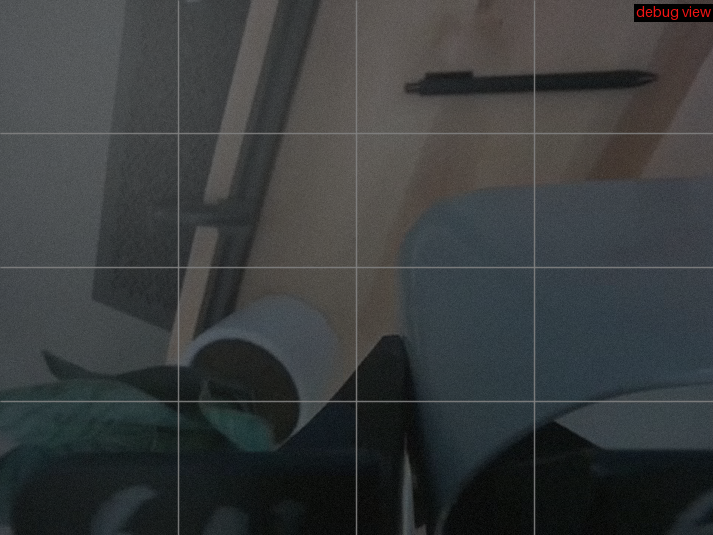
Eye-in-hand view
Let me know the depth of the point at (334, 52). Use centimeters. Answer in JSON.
{"answer_cm": 31.5}

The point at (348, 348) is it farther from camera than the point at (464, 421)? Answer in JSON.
{"answer": true}

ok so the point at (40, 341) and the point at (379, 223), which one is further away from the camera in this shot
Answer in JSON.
{"answer": "point at (40, 341)"}

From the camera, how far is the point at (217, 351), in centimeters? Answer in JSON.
{"answer_cm": 30.8}

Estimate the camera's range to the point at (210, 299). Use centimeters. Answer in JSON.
{"answer_cm": 36.7}

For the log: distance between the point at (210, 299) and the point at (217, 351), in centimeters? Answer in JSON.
{"answer_cm": 6.9}

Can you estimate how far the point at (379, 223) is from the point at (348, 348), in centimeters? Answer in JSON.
{"answer_cm": 9.9}

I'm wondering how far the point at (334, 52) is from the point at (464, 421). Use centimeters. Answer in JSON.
{"answer_cm": 29.8}

